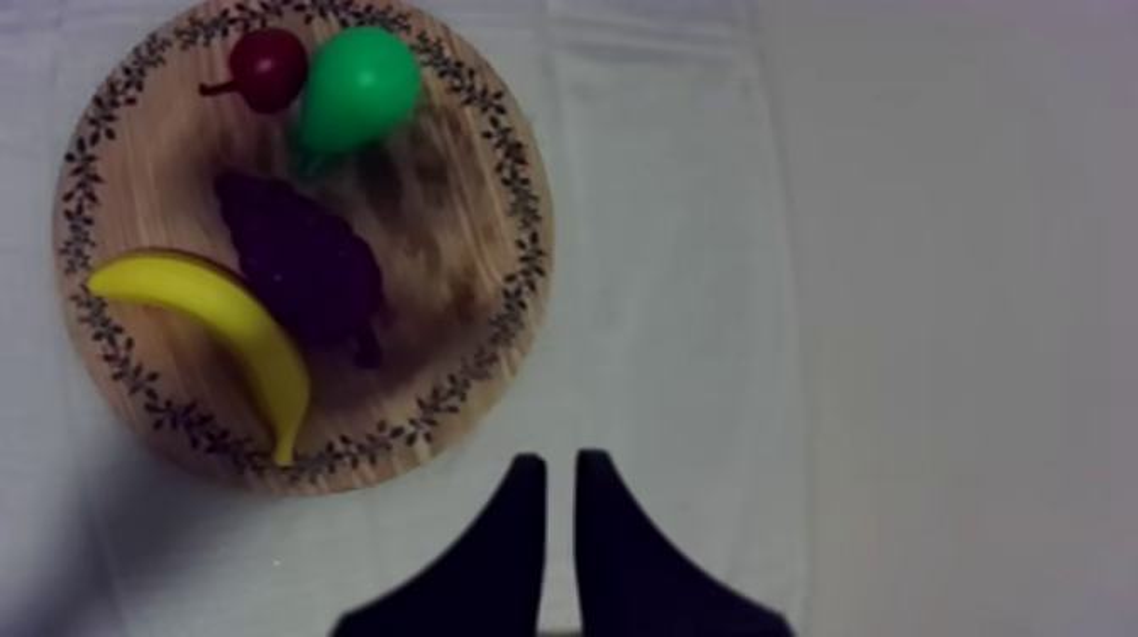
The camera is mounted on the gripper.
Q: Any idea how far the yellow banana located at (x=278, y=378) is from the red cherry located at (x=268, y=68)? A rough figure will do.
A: Straight line: 17 centimetres.
